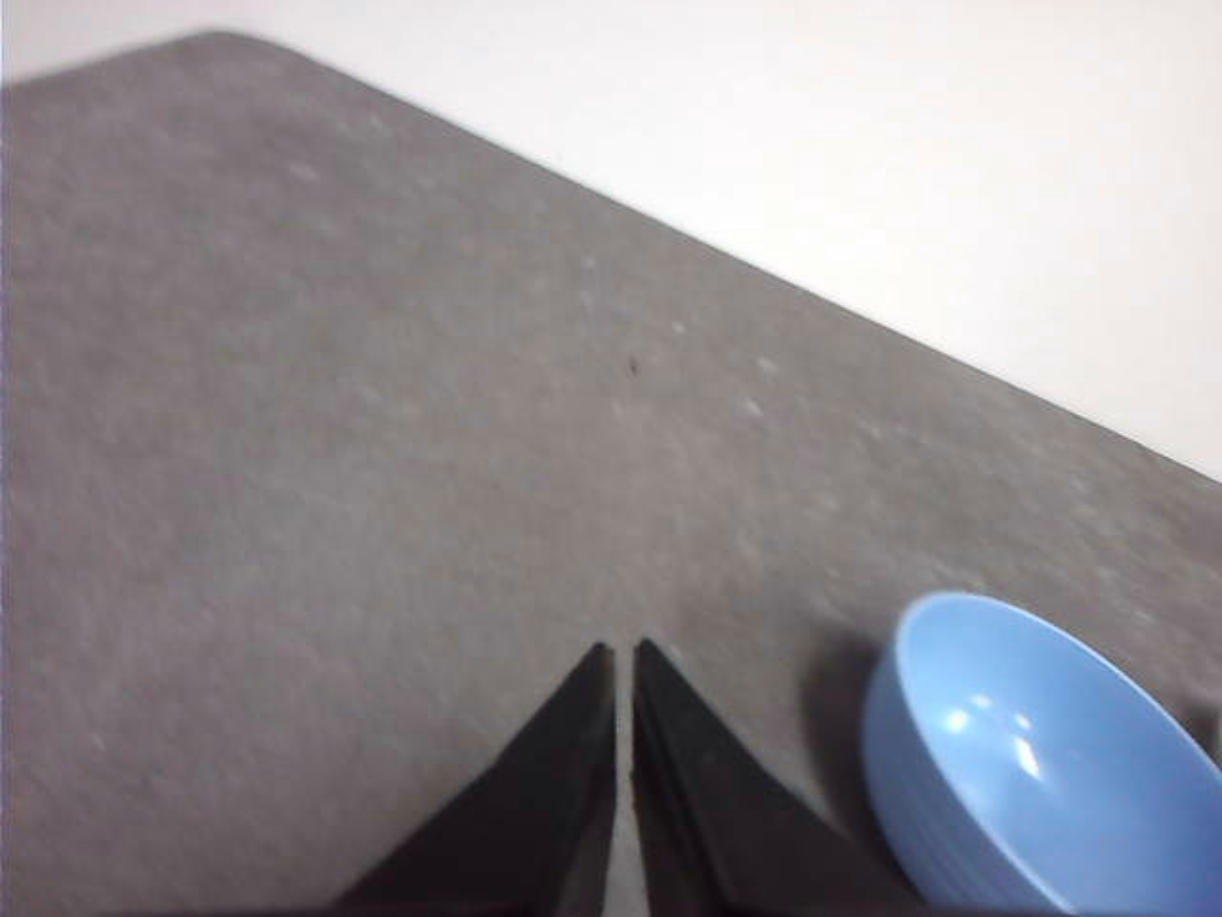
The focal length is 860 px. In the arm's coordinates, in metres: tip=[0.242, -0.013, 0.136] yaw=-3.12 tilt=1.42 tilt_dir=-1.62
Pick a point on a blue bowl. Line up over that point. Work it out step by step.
Blue bowl: at (1033, 784)
Going straight down, the gripper lands: below the image
Error right in the image ≈ 0.206 m
Error up in the image ≈ 0.123 m
Image right, in the arm's axes = (cos(yaw), sin(yaw)) = (cos(-3.12), sin(-3.12)) = (-1.000, -0.022)
Image up, in the arm's axes = (-sin(yaw), cos(yaw)) = (0.022, -1.000)
Move = error right × image right + error up × image up = 0.206 × (-1.000, -0.022) + 0.123 × (0.022, -1.000) = (-0.203, -0.128) m
Goal = tip + move = (0.242, -0.013) + (-0.203, -0.128) = (0.039, -0.141) m
Distance to move = √((-0.203)² + (-0.128)²) = 0.240 m
Already lined up (within 0.02 m)? 0.240 ≥ 0.02, so no
